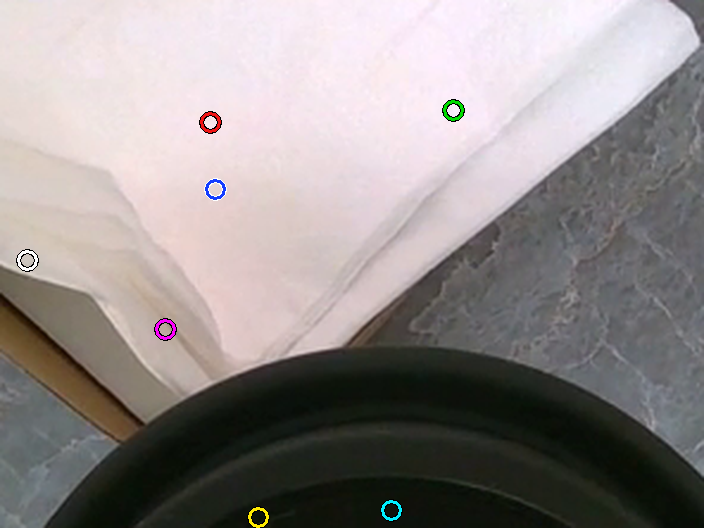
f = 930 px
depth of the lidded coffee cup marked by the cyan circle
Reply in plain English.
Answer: That's 3.2 inches.
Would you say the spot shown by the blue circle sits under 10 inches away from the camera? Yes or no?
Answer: Yes.
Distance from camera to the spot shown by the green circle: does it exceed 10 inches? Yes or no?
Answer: No.
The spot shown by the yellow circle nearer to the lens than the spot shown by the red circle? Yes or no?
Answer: Yes.
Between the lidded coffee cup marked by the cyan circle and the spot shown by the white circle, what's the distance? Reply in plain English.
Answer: Somewhere around 2.1 inches.
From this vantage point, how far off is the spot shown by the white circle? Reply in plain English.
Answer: Close to 4.3 inches.
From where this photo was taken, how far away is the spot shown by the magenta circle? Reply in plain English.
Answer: The camera is 5.5 inches from the spot shown by the magenta circle.
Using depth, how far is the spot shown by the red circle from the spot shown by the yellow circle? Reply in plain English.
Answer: That's roughly 3.9 inches.
